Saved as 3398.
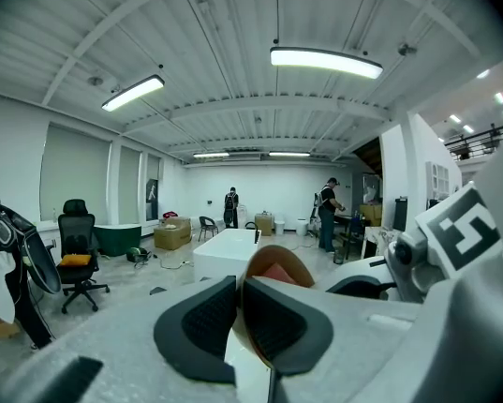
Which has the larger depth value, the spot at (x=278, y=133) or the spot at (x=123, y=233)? The spot at (x=278, y=133)
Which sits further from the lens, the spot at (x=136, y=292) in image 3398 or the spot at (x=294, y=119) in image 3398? The spot at (x=294, y=119) in image 3398
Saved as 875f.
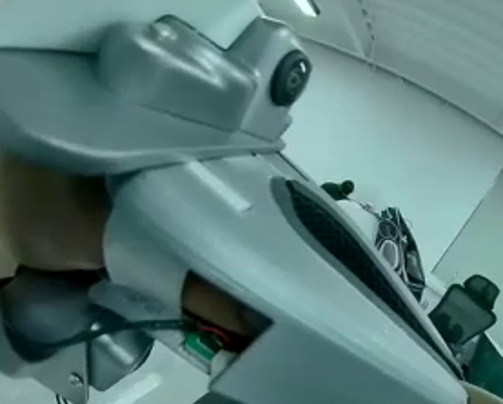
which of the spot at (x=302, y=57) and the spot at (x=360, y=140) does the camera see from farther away The spot at (x=360, y=140)
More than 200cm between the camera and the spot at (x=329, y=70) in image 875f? Yes
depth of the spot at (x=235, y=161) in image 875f 10cm
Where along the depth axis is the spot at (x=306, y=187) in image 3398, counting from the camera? 484cm
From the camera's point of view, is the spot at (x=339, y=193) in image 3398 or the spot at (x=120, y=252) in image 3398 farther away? The spot at (x=339, y=193) in image 3398
